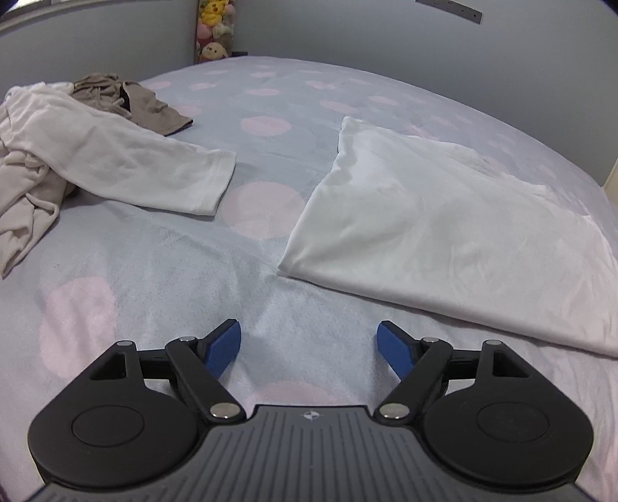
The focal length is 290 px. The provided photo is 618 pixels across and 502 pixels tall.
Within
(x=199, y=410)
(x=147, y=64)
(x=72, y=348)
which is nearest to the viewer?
(x=199, y=410)

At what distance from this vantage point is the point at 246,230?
0.696ft

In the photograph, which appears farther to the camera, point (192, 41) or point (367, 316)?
point (192, 41)

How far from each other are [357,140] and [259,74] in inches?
16.86

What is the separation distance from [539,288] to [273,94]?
0.522m

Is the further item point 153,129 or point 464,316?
point 153,129

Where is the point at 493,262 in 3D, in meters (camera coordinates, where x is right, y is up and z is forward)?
(0.160, -0.005, 0.215)

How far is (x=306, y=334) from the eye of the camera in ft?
0.519

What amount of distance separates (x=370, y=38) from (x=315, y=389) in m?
1.895

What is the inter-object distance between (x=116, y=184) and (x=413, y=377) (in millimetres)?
269

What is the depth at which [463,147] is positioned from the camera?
1.368 ft

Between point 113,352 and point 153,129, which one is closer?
point 113,352

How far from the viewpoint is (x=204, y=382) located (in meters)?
0.071

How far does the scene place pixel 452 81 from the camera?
4.467 feet

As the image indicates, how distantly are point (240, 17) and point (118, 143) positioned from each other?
1.989 meters

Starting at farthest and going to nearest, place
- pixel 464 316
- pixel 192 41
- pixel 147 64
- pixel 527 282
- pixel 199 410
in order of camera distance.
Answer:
pixel 192 41 → pixel 147 64 → pixel 527 282 → pixel 464 316 → pixel 199 410

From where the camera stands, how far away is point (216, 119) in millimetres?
364

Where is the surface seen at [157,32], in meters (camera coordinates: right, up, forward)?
(-0.913, 1.341, 1.128)

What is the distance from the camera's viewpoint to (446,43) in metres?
1.220

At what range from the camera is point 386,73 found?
1473mm

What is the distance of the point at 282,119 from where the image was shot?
383 mm

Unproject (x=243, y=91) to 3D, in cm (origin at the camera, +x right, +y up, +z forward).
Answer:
(-13.2, 32.5, 48.4)

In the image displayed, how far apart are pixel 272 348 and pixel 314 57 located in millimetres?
1936
